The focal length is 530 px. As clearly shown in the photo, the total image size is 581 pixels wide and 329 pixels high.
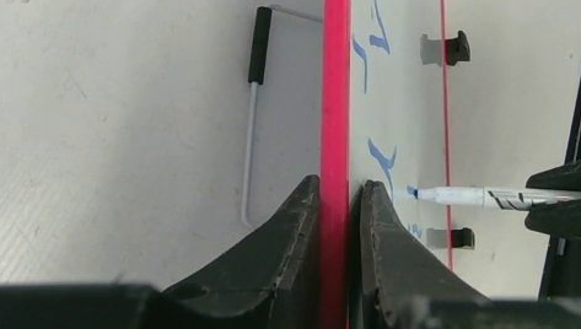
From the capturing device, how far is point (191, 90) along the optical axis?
1.122 feet

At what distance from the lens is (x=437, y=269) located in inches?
3.25

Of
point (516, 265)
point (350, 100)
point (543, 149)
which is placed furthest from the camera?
point (543, 149)

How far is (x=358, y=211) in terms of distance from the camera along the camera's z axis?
0.422 feet

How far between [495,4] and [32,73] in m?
0.369

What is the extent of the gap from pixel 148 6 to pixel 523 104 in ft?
1.051

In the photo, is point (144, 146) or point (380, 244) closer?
point (380, 244)

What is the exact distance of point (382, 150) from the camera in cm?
16.7

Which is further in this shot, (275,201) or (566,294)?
(566,294)

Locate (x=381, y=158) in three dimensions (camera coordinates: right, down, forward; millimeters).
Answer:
(29, -2, 166)

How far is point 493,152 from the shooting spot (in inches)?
16.91

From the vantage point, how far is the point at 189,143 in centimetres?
33.7

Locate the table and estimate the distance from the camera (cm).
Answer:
[30, 14], 31.3 cm

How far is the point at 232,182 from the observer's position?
0.344 meters

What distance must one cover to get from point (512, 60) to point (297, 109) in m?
0.219

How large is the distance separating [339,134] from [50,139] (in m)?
0.232

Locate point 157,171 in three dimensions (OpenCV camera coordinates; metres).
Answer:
(-0.077, 0.003, 0.328)

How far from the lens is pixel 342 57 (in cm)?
12.9
